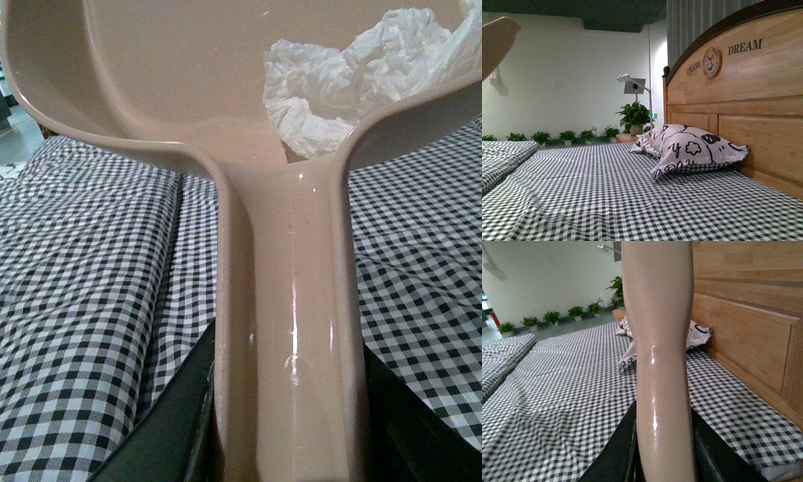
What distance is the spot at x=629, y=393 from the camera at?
Roughly 71.6 centimetres
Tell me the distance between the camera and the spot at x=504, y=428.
Roughly 65.9 centimetres
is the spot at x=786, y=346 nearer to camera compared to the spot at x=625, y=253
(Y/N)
N
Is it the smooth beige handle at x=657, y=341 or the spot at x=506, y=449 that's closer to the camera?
The smooth beige handle at x=657, y=341
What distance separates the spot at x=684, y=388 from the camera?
Roughly 8.2 centimetres
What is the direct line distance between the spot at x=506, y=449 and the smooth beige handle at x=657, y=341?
Roughly 68.1 centimetres
